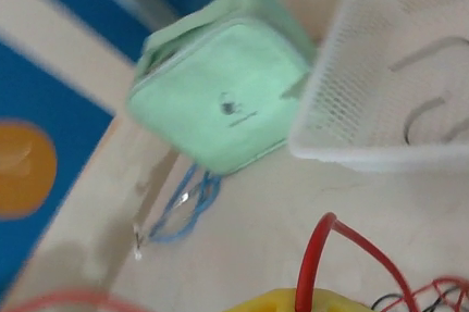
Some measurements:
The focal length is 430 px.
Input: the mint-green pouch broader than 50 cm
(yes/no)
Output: no
